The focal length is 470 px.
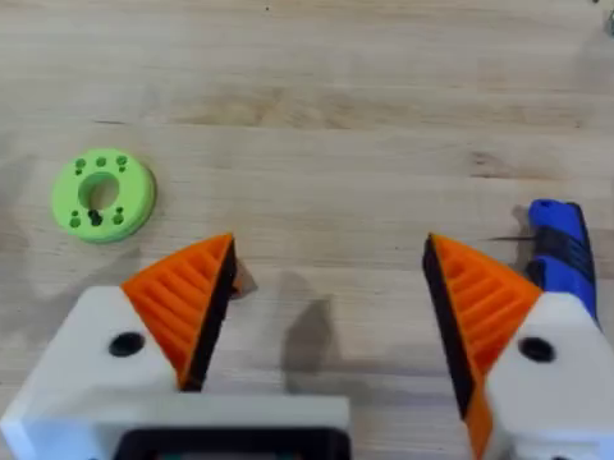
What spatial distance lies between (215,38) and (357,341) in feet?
1.116

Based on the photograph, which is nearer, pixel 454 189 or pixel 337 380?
pixel 337 380

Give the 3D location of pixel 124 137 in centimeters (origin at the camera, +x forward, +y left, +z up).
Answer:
(46.3, 17.9, 9.1)

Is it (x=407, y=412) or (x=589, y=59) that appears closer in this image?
(x=407, y=412)

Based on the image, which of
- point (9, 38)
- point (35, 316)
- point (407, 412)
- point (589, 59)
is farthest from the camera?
point (9, 38)

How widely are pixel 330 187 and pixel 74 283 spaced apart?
246 millimetres

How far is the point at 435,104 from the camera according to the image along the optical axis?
0.459m

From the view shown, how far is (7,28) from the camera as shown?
0.506 meters

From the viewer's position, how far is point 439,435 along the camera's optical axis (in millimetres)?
376

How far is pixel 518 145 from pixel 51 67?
18.82 inches

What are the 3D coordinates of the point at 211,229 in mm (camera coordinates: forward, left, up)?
(433, 87, 1)

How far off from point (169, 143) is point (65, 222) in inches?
4.65

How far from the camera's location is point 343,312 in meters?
0.406

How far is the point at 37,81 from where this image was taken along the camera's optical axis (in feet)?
1.595

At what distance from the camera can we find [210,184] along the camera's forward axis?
0.445 meters

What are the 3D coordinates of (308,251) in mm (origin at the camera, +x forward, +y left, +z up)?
(423, -2, -19)

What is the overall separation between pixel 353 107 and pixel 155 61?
0.211m

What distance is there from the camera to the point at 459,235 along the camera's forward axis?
0.421 m

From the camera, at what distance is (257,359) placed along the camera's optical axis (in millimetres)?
399

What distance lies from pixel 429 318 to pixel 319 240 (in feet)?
0.386

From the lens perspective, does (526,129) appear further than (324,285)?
Yes

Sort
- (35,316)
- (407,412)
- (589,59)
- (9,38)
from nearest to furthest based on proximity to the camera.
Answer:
1. (407,412)
2. (35,316)
3. (589,59)
4. (9,38)

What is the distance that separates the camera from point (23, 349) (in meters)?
0.411
